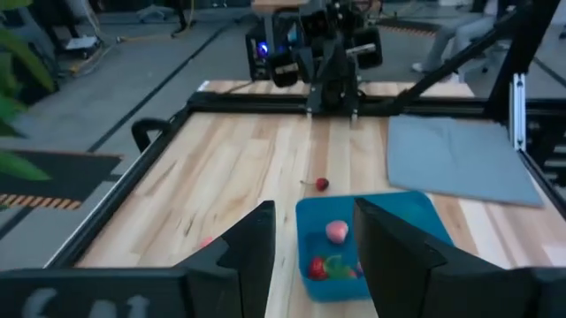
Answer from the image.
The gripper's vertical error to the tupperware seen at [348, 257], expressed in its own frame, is 8.4 inches down.
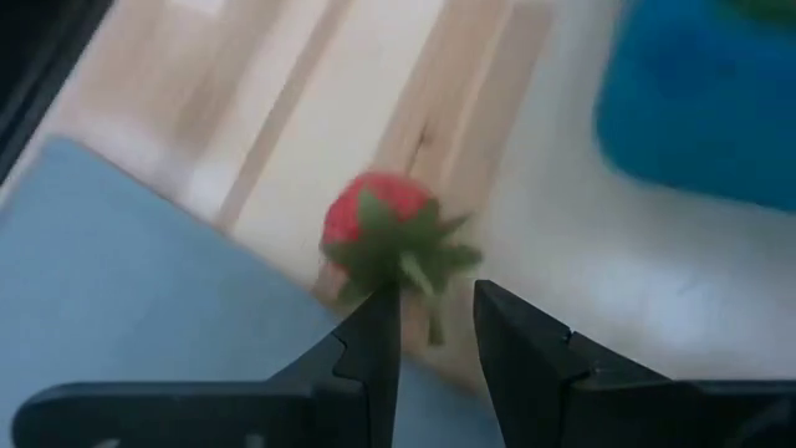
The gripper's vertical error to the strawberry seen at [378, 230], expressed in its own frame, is 0.5 inches up.
